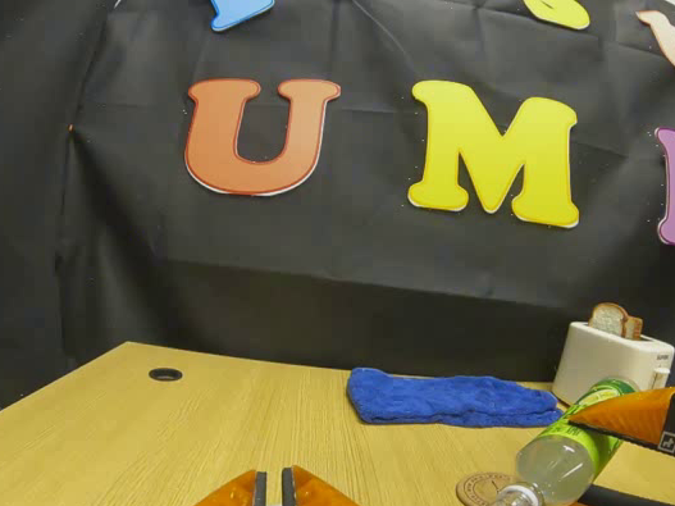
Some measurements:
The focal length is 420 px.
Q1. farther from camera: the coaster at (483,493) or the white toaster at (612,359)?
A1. Farther: the white toaster

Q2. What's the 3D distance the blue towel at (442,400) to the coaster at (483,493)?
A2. The distance is about 22.1 centimeters.

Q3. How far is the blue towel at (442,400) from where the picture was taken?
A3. Depth: 54.3 centimeters.

